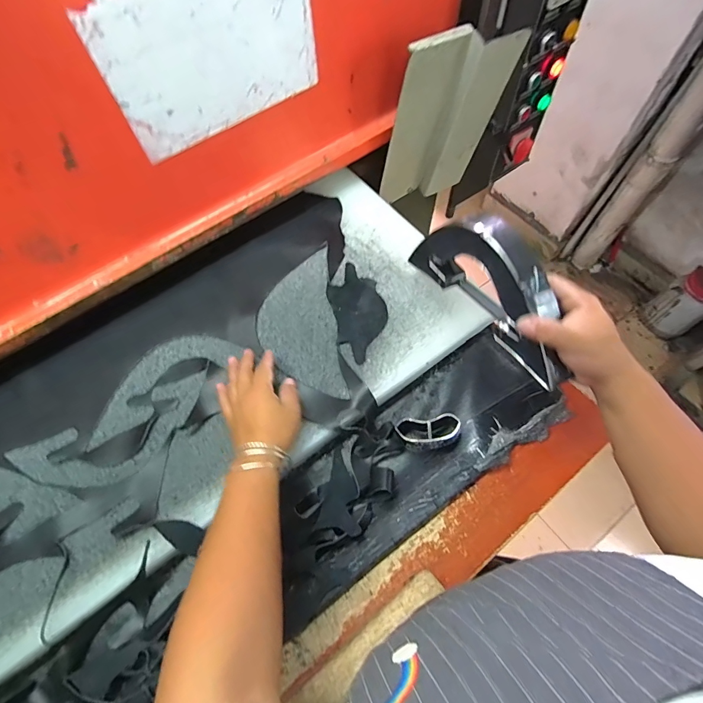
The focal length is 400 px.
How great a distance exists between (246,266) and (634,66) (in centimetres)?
137.8

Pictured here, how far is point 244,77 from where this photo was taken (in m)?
0.473

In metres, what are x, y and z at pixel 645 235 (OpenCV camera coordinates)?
(1.262, -0.497, 1.707)

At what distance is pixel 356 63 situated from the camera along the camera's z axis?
1.819 ft

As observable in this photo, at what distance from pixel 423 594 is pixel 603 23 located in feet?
5.314

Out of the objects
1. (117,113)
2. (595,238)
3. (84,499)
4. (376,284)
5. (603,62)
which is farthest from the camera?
(595,238)

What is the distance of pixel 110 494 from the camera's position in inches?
18.54

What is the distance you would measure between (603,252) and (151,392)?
78.84 inches

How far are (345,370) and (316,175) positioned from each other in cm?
31.9

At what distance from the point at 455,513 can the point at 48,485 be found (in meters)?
0.489

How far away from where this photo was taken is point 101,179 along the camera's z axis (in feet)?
1.505

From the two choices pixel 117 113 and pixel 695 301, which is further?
pixel 695 301

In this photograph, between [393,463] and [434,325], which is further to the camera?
[434,325]

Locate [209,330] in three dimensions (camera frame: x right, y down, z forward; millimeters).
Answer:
(-204, -30, 572)

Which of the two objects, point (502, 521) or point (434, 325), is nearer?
point (502, 521)

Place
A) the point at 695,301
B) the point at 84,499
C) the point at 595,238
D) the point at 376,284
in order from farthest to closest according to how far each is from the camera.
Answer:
the point at 595,238, the point at 695,301, the point at 376,284, the point at 84,499

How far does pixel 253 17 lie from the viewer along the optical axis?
434 millimetres

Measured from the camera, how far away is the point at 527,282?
38.5 centimetres

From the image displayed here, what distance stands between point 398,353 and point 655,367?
157.4 cm

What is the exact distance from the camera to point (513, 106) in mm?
743

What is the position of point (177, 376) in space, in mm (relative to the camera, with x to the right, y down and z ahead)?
(-237, 34, 541)

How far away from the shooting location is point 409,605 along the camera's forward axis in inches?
15.75

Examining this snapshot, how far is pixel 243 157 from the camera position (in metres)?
0.559
